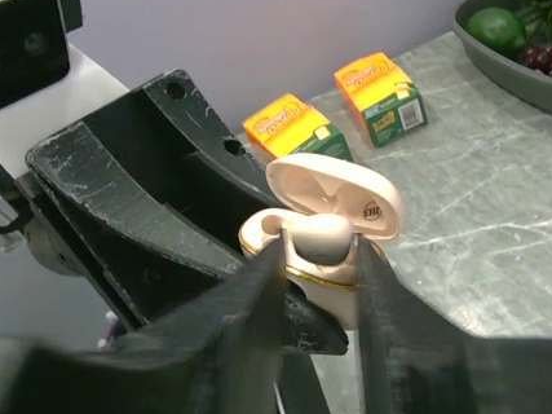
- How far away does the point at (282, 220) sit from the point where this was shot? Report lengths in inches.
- Somewhere near 7.1 in.
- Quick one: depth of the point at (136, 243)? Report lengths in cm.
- Depth: 17.8 cm.
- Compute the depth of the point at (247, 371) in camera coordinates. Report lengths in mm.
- Looks like 91 mm.
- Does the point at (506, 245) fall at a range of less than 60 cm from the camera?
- Yes
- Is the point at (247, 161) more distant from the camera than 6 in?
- Yes
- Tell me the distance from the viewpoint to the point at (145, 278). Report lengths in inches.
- I'd say 7.8 in.
